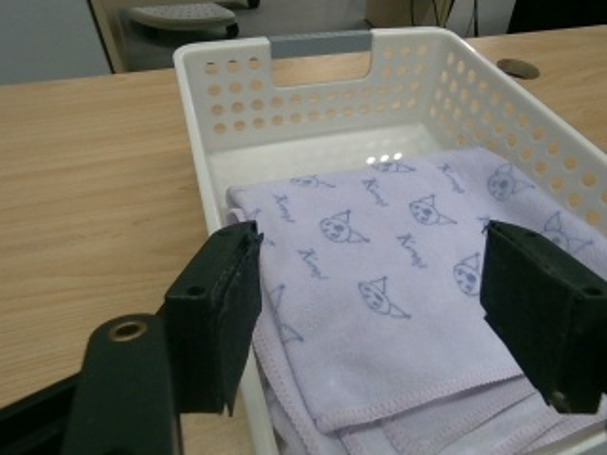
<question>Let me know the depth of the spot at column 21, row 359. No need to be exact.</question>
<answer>I'd estimate 22 centimetres.</answer>
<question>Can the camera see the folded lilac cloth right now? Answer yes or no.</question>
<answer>Yes.</answer>
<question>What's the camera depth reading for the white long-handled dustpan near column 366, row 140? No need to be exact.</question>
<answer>I can't answer that: there isn't a white long-handled dustpan in the photo.</answer>
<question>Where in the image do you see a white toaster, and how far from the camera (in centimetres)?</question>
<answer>I don't see any white toaster in this image.</answer>
